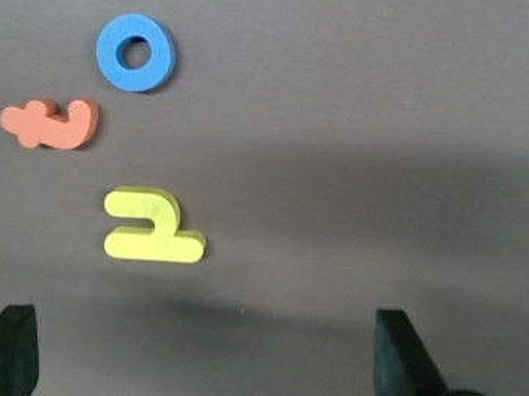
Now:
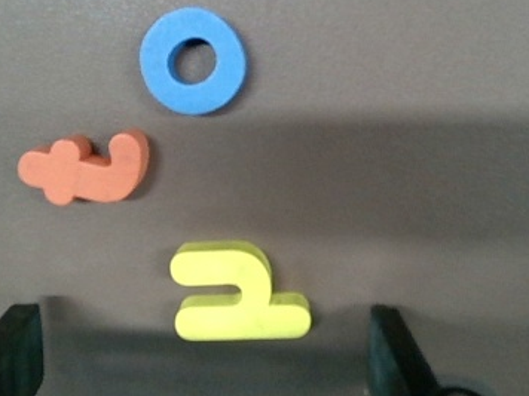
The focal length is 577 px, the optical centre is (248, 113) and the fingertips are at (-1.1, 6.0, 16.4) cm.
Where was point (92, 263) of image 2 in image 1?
[49, 194]
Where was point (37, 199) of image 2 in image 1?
[12, 142]
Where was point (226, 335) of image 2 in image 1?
[140, 256]
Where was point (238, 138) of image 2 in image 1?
[164, 113]
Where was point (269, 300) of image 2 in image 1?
[174, 233]
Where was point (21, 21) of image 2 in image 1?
[13, 10]
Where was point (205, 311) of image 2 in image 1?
[127, 237]
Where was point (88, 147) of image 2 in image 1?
[53, 108]
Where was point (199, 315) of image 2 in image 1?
[123, 239]
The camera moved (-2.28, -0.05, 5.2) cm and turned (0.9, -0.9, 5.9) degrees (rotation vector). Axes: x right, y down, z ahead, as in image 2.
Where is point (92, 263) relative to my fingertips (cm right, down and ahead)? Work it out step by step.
Same point in image 1: (49, 194)
Lens distortion: small
Without the rotation = (49, 194) rotated by (-0.9, 0.9, -5.9) degrees = (68, 222)
Disparity in y = 222 - 263 = -41 px
Pixels from centre = 222 - 113 = 109 px
Depth = (focal length * move down - pixels from centre * move ahead) / disparity = (577 * (-0.05) - 109 * 5.2) / (-41) = (-28.85 - 566.8) / (-41) = -595.65 / (-41) = 14.5 cm
Right of the camera = (x - centre x) * depth / focal length = (92 - 248) * 14.5 / 577 = -3.9 cm
Down from the camera = (y - centre y) * depth / focal length = (263 - 113) * 14.5 / 577 = 3.8 cm
From the fingertips = (right, down, depth) - fingertips = (-3.9, 3.8, 14.5) - (-1.1, 6.0, 16.4) = (-2.8, -2.2, -1.9) cm
Between the fingers? no
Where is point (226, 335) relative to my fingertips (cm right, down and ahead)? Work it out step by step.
Same point in image 1: (140, 256)
Lens distortion: small
Without the rotation = (140, 256) rotated by (-0.9, 0.9, -5.9) degrees = (165, 275)
Disparity in x = 165 - 226 = -61 px
Pixels from centre = 165 - 248 = -83 px
Depth = (focal length * move right - pixels from centre * move ahead) / disparity = (577 * (-2.28) - (-83) * 5.2) / (-61) = (-1315.56 - (-431.6)) / (-61) = -883.96 / (-61) = 14.5 cm
Right of the camera = (x - centre x) * depth / focal length = (226 - 248) * 14.5 / 577 = -0.6 cm
Down from the camera = (y - centre y) * depth / focal length = (335 - 113) * 14.5 / 577 = 5.6 cm
From the fingertips = (right, down, depth) - fingertips = (-0.6, 5.6, 14.5) - (-1.1, 6.0, 16.4) = (0.5, -0.4, -1.9) cm
Between the fingers? yes
